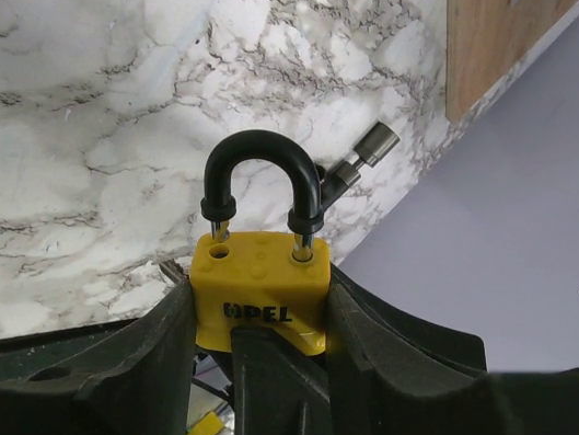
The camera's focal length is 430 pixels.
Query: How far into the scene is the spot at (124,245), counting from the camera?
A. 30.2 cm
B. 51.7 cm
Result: A. 30.2 cm
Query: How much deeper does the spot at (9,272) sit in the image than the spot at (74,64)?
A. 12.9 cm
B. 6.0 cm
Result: B. 6.0 cm
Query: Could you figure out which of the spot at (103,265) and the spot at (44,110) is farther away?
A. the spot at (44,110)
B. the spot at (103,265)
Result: B. the spot at (103,265)
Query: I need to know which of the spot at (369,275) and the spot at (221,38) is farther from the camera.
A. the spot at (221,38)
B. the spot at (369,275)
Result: B. the spot at (369,275)
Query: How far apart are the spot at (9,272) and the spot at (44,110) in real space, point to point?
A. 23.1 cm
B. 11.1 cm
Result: B. 11.1 cm
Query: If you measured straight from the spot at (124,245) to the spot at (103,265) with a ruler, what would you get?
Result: 2.1 cm
